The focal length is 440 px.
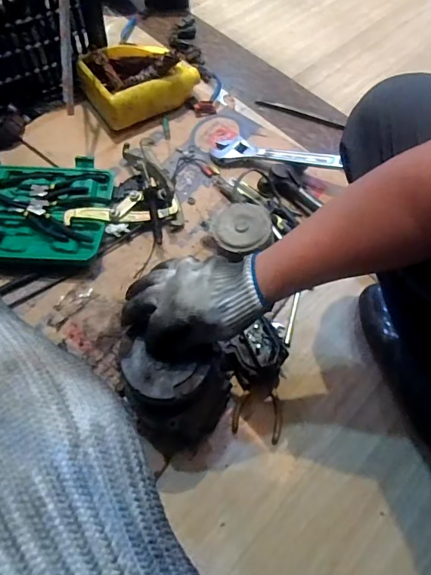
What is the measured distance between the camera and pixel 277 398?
698 millimetres

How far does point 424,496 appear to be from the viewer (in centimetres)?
65.7

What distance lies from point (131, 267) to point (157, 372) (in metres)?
0.30

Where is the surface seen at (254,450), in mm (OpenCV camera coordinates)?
(57, 219, 674)

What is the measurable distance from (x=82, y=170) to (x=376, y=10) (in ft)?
3.28

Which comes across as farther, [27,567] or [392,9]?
[392,9]

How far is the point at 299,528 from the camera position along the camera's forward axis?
64.6 cm

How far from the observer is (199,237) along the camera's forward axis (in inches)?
31.48

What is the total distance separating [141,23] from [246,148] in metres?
0.53

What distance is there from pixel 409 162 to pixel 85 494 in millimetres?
347

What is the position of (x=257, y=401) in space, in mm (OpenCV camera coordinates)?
(64, 160, 695)

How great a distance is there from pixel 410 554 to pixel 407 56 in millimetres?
1112

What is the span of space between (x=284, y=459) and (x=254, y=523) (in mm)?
86

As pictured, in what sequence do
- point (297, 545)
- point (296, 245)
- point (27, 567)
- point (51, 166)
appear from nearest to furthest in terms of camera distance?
1. point (27, 567)
2. point (296, 245)
3. point (297, 545)
4. point (51, 166)

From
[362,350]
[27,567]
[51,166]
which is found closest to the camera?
[27,567]

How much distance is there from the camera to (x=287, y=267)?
0.43m

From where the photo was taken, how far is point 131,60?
0.86 m

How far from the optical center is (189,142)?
895 millimetres

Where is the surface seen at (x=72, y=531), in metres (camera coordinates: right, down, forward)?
(-0.030, 0.049, 0.105)

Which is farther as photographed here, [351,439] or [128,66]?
[128,66]

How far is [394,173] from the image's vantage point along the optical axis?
0.36 meters

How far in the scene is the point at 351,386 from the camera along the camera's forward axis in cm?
71.3

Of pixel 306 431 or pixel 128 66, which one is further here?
pixel 128 66
